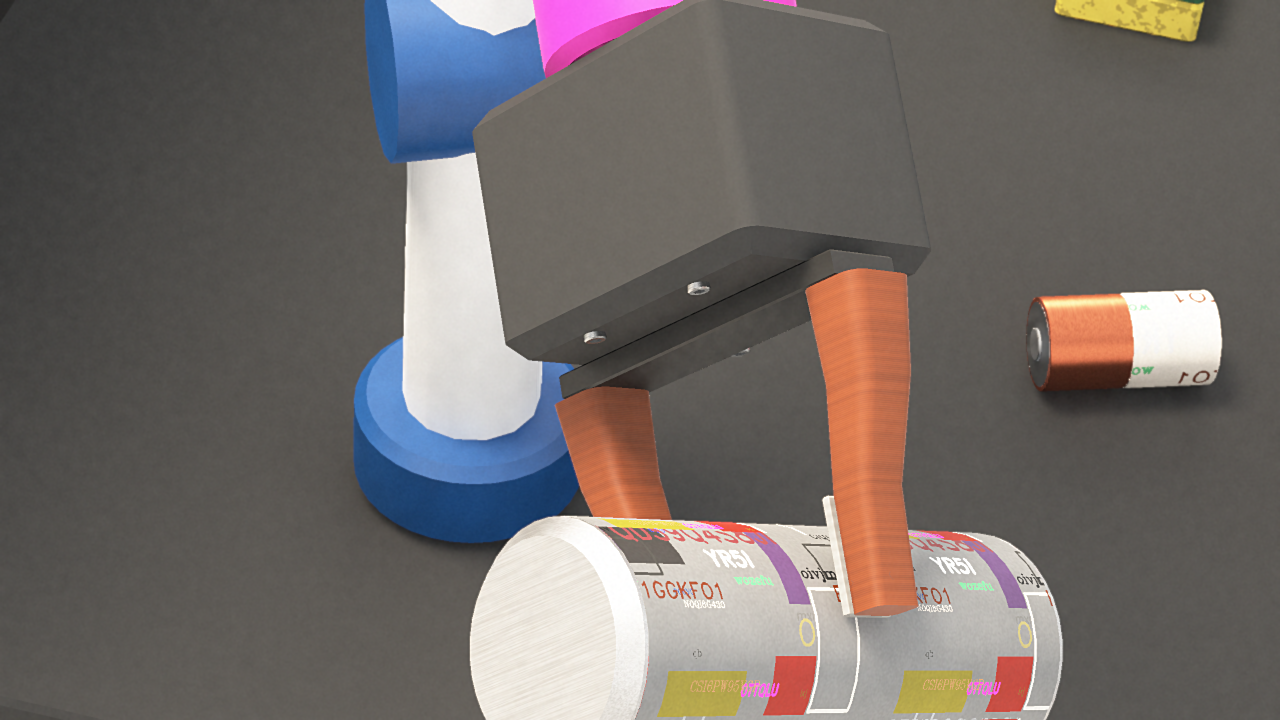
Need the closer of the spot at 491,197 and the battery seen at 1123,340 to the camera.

the spot at 491,197

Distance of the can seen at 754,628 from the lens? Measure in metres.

0.643 m

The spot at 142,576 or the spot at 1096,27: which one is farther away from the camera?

the spot at 1096,27

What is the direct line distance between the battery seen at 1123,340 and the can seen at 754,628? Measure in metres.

0.479 m

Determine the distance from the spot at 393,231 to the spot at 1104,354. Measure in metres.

0.260 m

